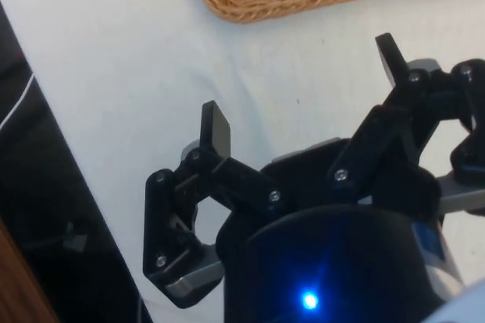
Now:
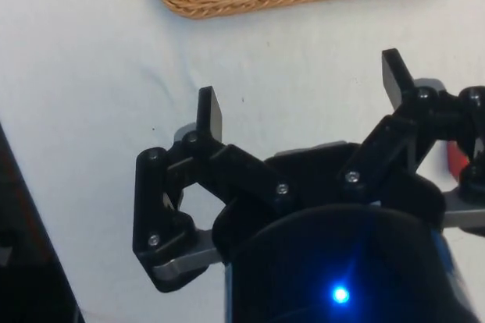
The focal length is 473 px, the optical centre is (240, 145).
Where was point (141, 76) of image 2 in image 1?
[192, 81]
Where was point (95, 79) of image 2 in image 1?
[147, 87]
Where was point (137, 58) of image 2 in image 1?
[188, 64]
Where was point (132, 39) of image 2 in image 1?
[181, 45]
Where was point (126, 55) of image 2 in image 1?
[177, 61]
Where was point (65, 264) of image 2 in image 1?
[129, 265]
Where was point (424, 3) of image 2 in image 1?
out of view
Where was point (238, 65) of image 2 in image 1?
[291, 66]
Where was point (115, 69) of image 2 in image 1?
[166, 76]
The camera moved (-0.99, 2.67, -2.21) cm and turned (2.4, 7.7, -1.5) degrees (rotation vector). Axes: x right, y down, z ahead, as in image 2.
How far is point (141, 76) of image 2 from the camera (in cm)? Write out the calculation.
Match in image 1: (192, 81)
Lens distortion: small
With the camera's turn undone = (192, 81) rotated by (-2.4, -7.7, 1.5) degrees = (128, 98)
Parallax in y = 98 − 76 = 22 px
Pixels from centre = 98 − 145 = -47 px
Depth = (focal length × move down − pixels from centre × move ahead) ÷ parallax = (473 × 2.67 − (-47) × (-2.21)) ÷ 22 = (1262.91 − 103.87) ÷ 22 = 1159.04 ÷ 22 = 52.7 cm
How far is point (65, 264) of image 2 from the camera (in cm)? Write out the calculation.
Match in image 1: (129, 265)
Lens distortion: small
With the camera's turn undone = (129, 265) rotated by (-2.4, -7.7, 1.5) degrees = (54, 288)
Parallax in y = 288 − 264 = 24 px
Pixels from centre = 288 − 145 = 143 px
Depth = (focal length × move down − pixels from centre × move ahead) ÷ parallax = (473 × 2.67 − 143 × (-2.21)) ÷ 24 = (1262.91 − (-316.03)) ÷ 24 = 1578.94 ÷ 24 = 65.8 cm
